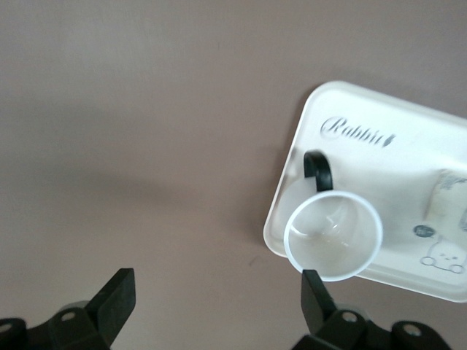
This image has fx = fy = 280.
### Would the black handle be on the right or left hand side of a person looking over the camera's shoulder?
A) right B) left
A) right

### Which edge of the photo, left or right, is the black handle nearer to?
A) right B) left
A) right

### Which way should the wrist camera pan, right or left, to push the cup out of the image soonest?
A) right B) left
B) left

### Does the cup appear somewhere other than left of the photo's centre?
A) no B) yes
B) yes

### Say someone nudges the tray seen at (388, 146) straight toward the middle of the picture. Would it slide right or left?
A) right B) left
B) left

